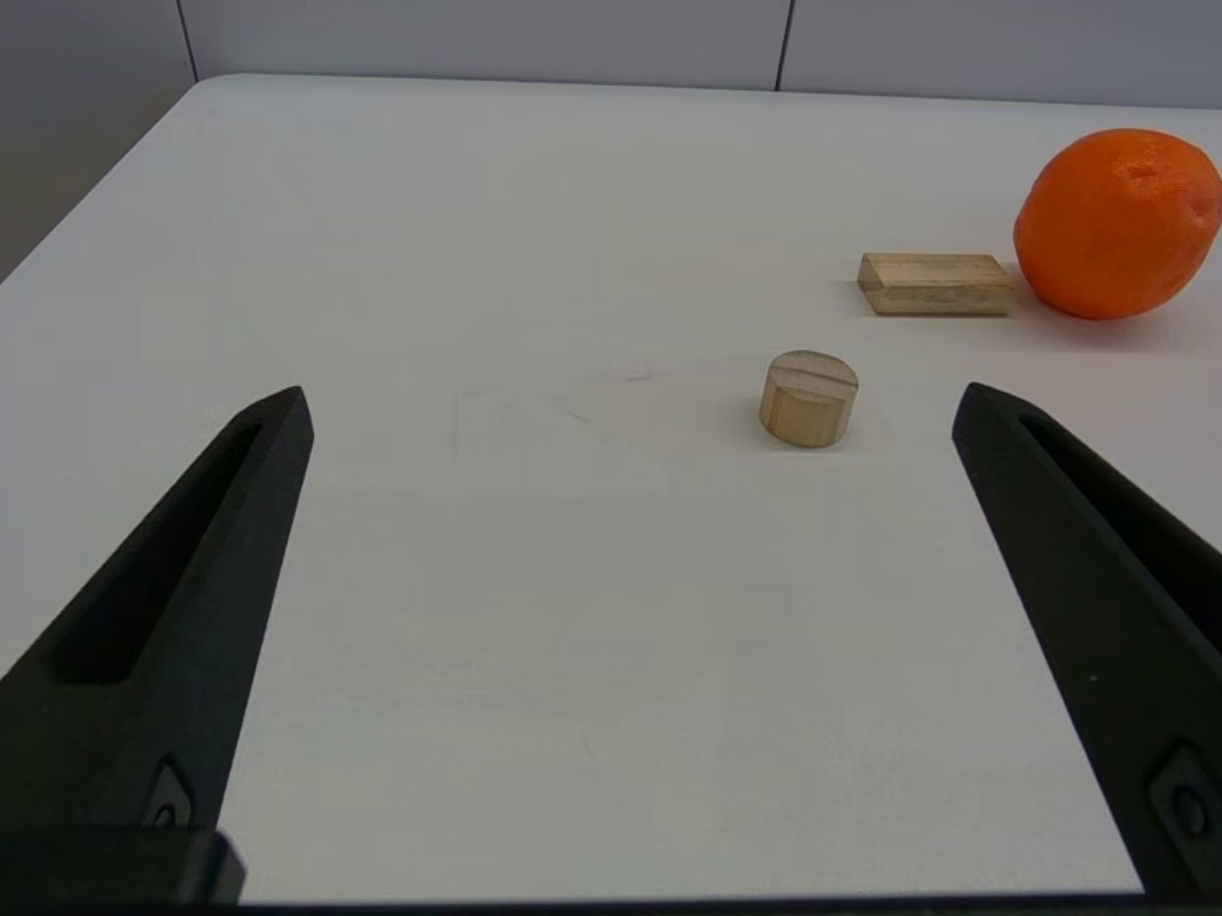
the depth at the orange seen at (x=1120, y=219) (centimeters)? 33.5 centimeters
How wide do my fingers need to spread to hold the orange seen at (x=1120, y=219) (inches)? 2.8 inches
